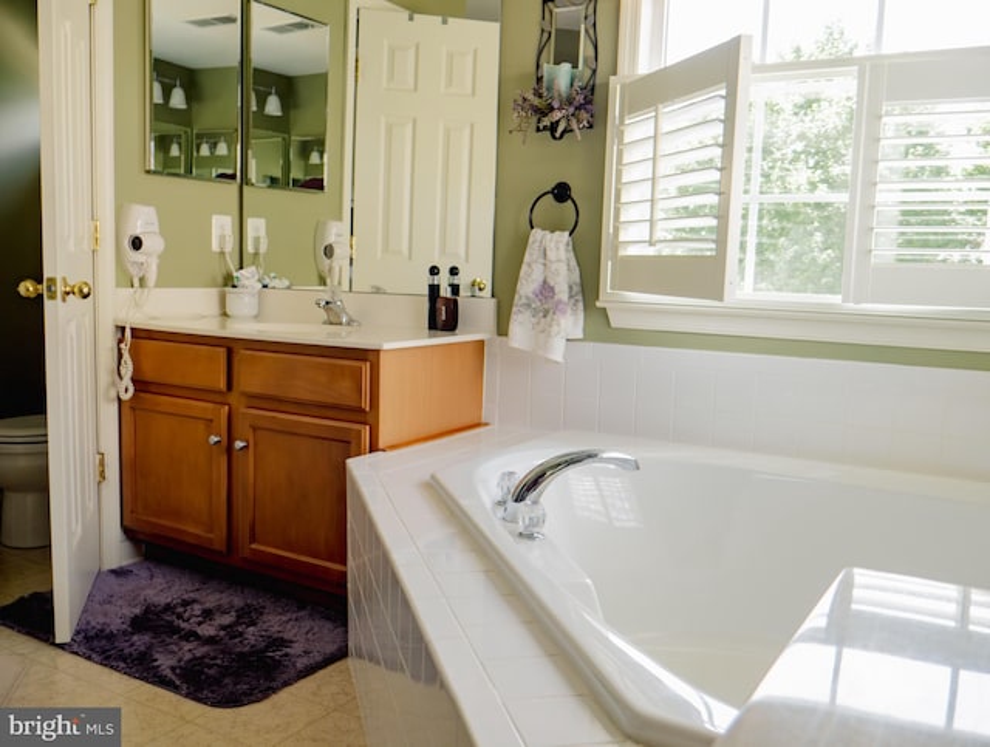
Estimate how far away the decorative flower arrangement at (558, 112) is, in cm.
273.0
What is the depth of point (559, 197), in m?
2.816
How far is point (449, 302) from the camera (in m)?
2.926
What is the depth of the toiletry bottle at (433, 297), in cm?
296.9
